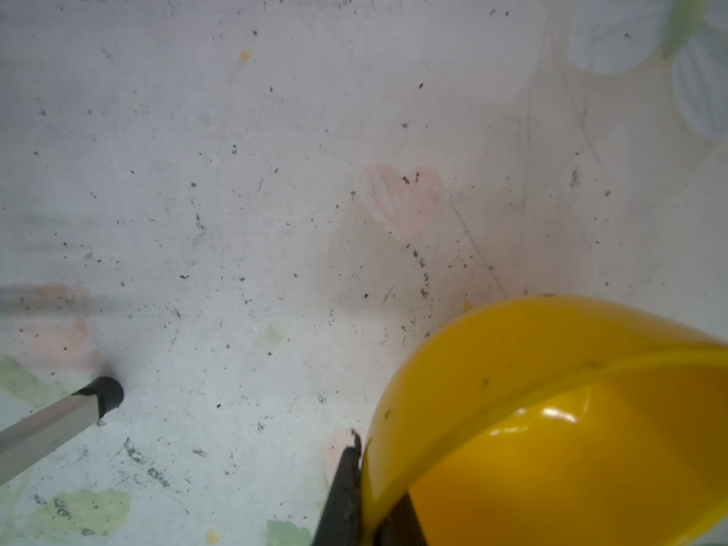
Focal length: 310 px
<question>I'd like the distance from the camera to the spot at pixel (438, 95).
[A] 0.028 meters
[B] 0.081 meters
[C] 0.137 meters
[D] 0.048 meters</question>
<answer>C</answer>
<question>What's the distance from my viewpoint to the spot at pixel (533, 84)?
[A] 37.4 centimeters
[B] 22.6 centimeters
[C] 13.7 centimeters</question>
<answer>C</answer>
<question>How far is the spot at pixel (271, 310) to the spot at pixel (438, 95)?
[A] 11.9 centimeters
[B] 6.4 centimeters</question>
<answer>A</answer>
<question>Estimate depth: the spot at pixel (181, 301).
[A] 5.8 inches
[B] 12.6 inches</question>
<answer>A</answer>
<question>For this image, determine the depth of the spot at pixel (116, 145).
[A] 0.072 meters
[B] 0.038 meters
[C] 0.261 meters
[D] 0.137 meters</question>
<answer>D</answer>
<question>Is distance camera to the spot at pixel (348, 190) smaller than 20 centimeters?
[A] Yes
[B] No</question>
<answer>A</answer>
